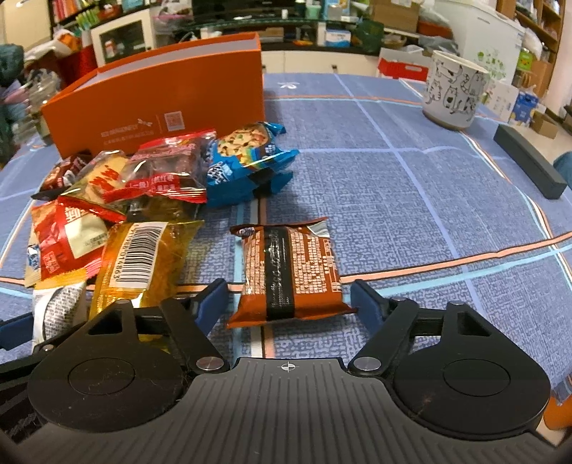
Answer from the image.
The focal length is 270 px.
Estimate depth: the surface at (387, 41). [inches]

I'd estimate 47.0in.

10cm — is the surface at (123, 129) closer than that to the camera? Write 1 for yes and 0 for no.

0

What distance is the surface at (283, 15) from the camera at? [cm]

I'd say 117.0cm.

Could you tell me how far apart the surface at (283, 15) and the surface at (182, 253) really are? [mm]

Looks like 1567mm.

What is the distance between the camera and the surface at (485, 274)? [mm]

The surface at (485, 274) sits about 165mm away.

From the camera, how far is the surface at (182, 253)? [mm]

Approximately 175mm.

